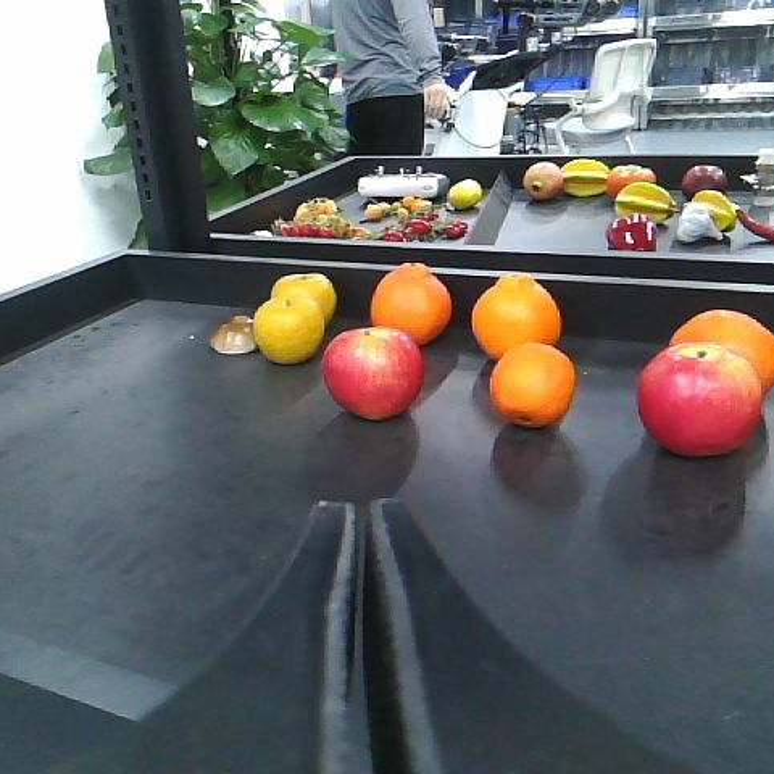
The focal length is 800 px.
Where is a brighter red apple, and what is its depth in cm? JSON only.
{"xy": [702, 399], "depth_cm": 63.4}
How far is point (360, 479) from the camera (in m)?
0.675
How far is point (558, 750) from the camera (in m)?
0.061
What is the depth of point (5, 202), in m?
2.656
